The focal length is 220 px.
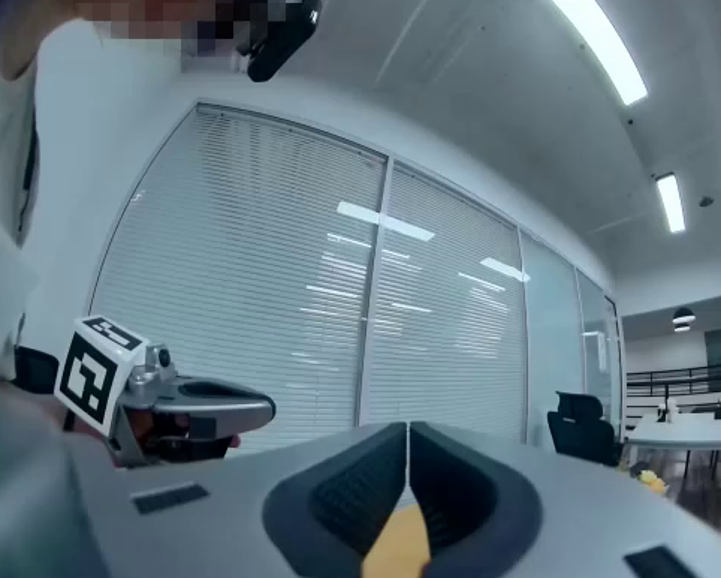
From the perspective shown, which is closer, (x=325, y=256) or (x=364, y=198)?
(x=325, y=256)

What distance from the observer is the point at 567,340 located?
4.741 ft

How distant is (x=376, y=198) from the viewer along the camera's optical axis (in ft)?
3.70

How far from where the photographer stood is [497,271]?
1.30 m

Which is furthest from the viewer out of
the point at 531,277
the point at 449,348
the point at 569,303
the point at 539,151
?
the point at 539,151

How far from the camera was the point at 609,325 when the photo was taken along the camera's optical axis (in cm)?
197.8

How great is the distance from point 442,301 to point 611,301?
3.60 metres

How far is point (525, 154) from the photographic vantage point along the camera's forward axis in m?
2.04

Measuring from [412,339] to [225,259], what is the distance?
838mm

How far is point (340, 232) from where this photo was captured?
1.01 m

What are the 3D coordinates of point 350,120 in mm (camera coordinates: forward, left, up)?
(1250, 93, 1029)

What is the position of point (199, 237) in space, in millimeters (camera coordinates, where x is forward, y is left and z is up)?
(821, 631, 207)

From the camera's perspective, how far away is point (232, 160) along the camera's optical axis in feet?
3.09

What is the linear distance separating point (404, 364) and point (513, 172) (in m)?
2.08

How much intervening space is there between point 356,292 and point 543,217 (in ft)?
6.93

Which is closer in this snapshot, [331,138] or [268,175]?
[268,175]

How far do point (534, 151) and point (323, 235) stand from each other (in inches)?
106.83

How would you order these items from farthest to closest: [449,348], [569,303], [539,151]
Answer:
1. [539,151]
2. [569,303]
3. [449,348]

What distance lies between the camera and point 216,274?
0.81m

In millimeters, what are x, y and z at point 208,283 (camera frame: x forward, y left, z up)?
(793, 565, 28)

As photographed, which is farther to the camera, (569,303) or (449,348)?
(569,303)

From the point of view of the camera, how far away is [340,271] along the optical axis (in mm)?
968

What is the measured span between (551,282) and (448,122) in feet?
5.35
